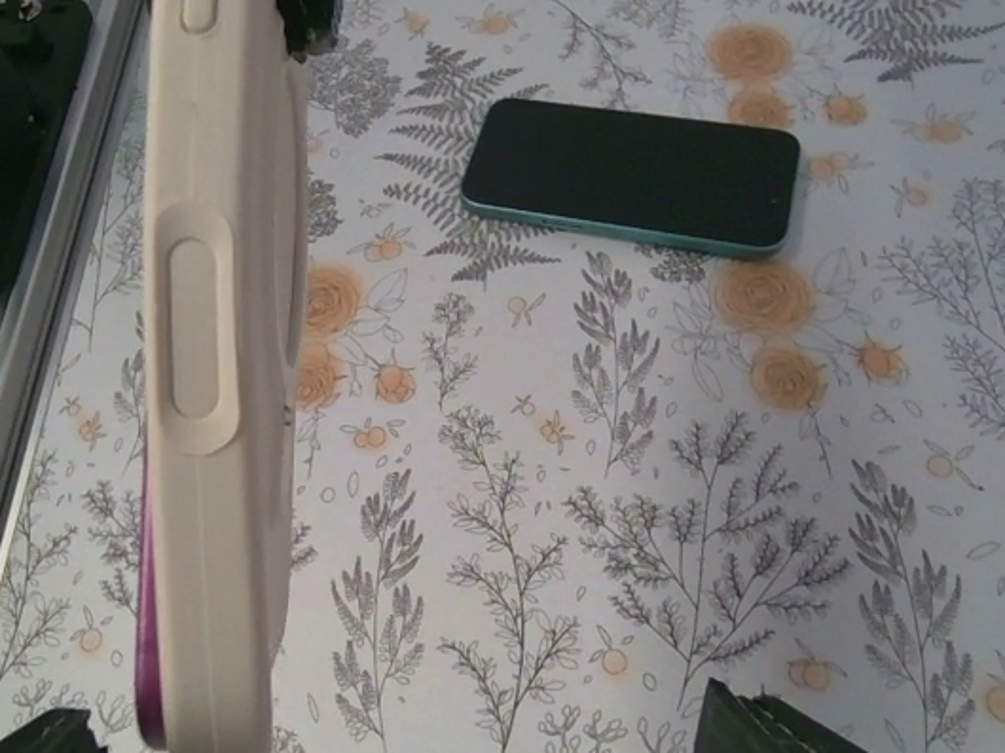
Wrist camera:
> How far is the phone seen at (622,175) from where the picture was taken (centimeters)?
37.5 centimeters.
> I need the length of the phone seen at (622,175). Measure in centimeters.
14.6 centimeters.
